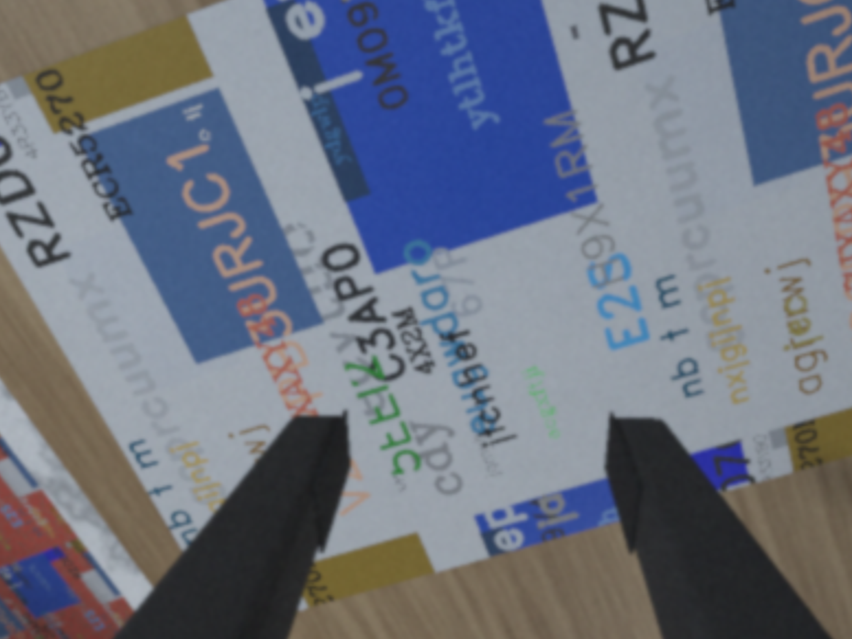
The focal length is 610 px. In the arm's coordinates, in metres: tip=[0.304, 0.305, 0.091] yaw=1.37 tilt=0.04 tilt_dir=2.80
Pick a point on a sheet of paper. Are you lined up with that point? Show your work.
Sheet of paper: at (519, 203)
Where the gripper would land: (478, 253)
Error right in the picture ≈ 0.012 m
Error up in the picture ≈ 0.017 m
Picture right, in the arm's axes = (cos(yaw), sin(yaw)) = (cos(1.37), sin(1.37)) = (0.199, 0.980)
Picture up, in the arm's axes = (-sin(yaw), cos(yaw)) = (-0.980, 0.199)
Move = error right × picture right + error up × picture up = 0.012 × (0.199, 0.980) + 0.017 × (-0.980, 0.199) = (-0.014, 0.015) m
Target = tip + move = (0.304, 0.305) + (-0.014, 0.015) = (0.290, 0.320) m
Length of the move = √((-0.014)² + 0.015²) = 0.021 m
Lined up (within 0.02 m)? 0.021 ≥ 0.02, so no
